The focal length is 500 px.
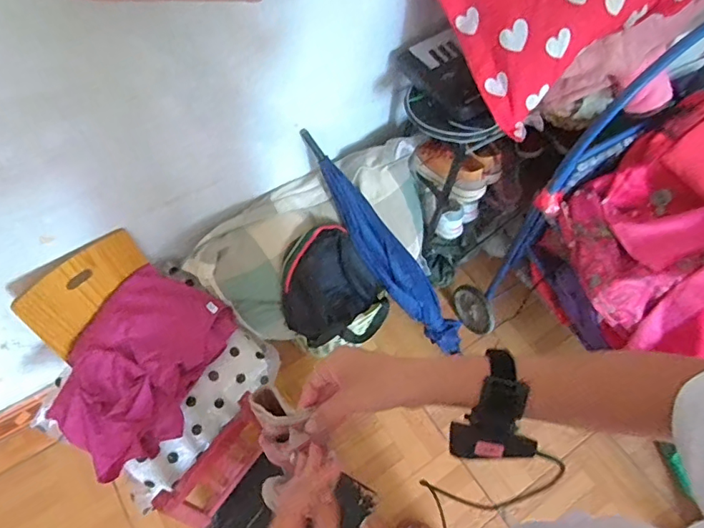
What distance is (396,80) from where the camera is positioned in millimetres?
1153

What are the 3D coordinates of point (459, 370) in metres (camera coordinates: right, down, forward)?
(0.093, 0.092, 0.432)

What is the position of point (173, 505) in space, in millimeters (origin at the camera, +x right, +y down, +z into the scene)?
(-313, 424, 878)

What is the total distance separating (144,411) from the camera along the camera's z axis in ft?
3.285

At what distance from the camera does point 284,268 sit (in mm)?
1161

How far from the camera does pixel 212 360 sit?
1.088 metres

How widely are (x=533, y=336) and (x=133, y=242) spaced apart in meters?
1.070

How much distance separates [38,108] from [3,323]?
534 mm

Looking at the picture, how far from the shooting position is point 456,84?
101.4 cm

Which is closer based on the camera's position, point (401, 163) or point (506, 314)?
point (401, 163)

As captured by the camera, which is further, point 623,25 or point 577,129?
point 577,129

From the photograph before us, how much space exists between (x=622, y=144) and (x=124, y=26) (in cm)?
93.8

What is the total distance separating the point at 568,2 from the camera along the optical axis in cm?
84.2

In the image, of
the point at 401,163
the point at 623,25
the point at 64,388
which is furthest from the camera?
the point at 401,163

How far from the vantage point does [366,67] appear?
1.100 meters

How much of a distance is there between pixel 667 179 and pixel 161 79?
101.6 cm

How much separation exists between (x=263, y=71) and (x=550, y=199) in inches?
25.15

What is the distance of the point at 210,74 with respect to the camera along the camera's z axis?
0.886m

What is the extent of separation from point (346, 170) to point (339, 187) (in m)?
0.131

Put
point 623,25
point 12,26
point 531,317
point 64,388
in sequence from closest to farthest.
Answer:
1. point 12,26
2. point 623,25
3. point 64,388
4. point 531,317

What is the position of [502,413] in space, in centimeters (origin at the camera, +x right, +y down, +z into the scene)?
(12.5, 12.4, 41.5)

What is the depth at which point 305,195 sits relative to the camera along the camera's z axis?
119.8 centimetres
